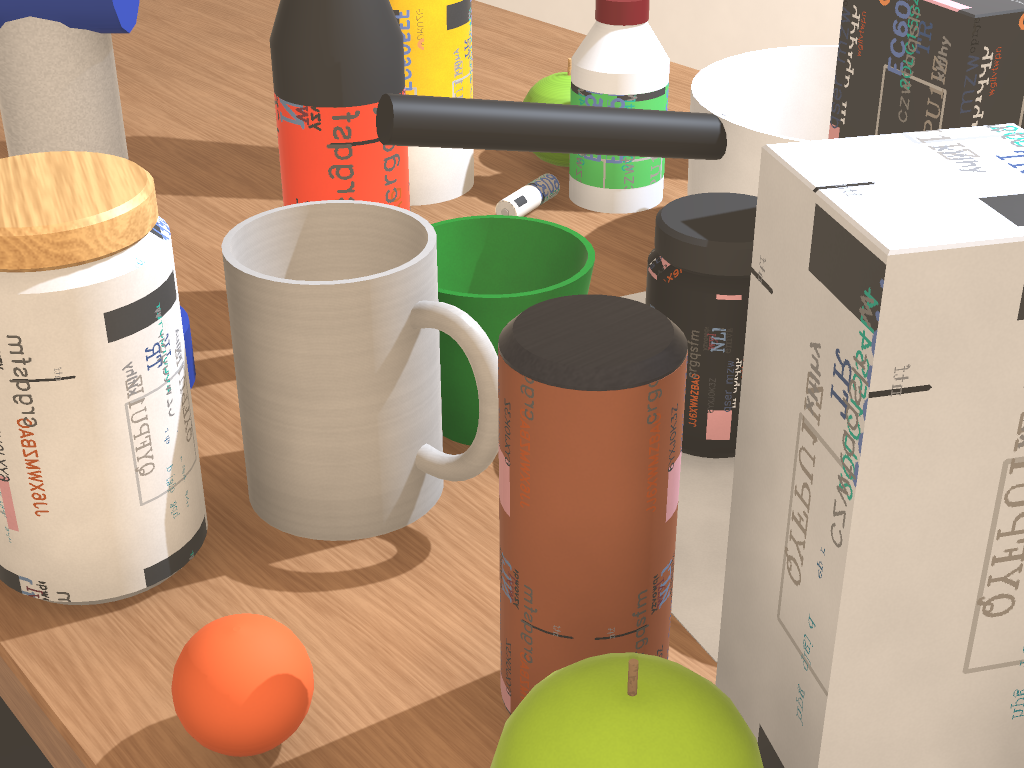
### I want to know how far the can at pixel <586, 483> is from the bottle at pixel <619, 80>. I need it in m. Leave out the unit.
0.441

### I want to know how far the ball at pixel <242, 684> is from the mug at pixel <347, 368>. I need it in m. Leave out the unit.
0.130

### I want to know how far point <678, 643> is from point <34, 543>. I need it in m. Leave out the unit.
0.222

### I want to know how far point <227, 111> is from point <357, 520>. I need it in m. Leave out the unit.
0.529

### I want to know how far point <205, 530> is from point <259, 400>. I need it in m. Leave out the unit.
0.054

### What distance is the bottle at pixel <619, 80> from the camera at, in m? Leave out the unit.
0.786

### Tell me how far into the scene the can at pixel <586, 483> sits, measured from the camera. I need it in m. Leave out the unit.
0.392

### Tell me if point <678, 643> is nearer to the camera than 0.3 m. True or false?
False

